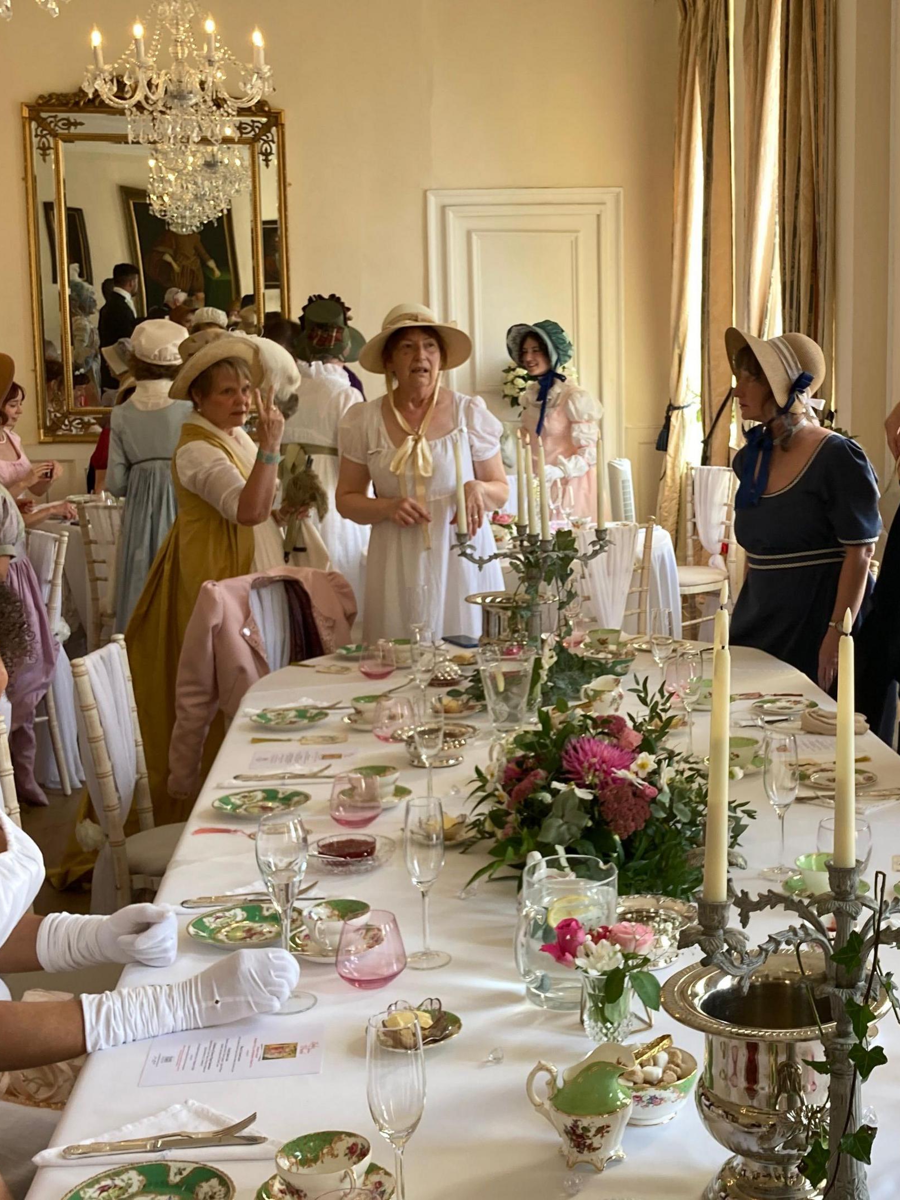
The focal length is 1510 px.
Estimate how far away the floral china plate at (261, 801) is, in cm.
276.0
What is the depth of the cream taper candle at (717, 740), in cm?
123.7
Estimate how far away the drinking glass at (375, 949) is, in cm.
197.8
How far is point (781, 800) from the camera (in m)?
2.35
